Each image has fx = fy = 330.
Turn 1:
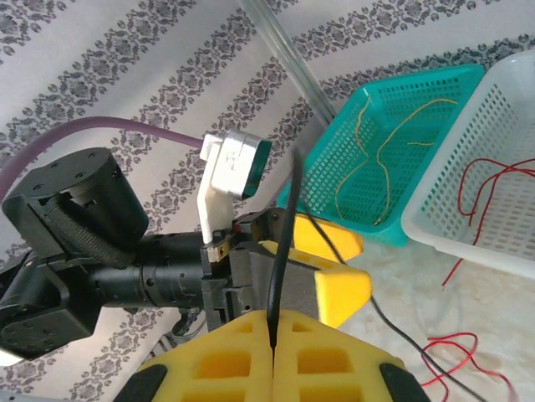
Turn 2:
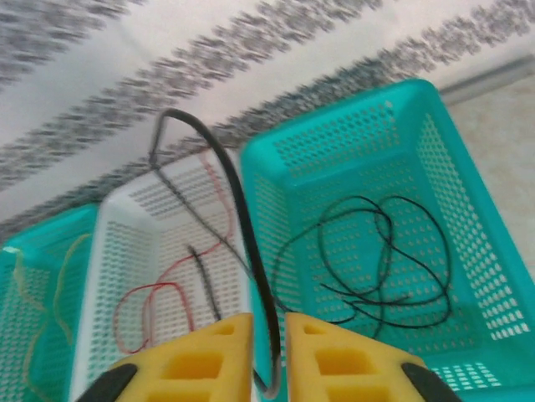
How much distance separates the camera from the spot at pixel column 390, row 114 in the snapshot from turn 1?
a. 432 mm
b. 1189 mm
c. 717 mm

c

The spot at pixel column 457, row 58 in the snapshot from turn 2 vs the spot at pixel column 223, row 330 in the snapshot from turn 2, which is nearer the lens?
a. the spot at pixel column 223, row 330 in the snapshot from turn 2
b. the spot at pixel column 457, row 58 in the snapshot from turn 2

a

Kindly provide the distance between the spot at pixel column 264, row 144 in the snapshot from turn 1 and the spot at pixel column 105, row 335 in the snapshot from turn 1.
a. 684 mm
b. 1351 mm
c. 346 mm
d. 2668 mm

a

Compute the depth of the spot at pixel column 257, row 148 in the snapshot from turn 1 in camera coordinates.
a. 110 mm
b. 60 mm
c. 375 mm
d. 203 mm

d

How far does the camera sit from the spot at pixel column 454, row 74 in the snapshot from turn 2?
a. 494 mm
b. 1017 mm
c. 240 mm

a

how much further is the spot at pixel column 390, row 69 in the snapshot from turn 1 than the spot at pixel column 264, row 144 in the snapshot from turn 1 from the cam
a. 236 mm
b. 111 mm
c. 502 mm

c

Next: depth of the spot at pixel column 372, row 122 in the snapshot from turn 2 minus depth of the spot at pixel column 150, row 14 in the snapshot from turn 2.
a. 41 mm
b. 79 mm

b

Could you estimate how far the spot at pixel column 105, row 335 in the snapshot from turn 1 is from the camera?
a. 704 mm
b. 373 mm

a

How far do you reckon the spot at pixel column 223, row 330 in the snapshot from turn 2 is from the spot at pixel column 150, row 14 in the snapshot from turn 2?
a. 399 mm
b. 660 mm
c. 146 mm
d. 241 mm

a

